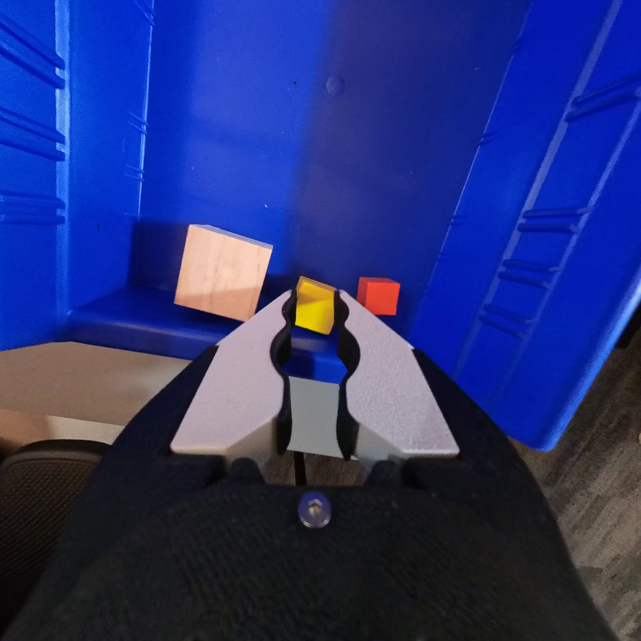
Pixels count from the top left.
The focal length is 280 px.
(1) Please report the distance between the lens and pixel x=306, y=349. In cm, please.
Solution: 14.0
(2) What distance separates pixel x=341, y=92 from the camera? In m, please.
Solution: 0.148
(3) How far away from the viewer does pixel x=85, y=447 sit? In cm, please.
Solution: 17.8
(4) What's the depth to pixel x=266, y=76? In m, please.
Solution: 0.142
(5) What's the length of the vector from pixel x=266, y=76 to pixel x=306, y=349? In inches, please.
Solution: 5.6
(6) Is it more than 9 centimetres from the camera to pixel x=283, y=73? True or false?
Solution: true
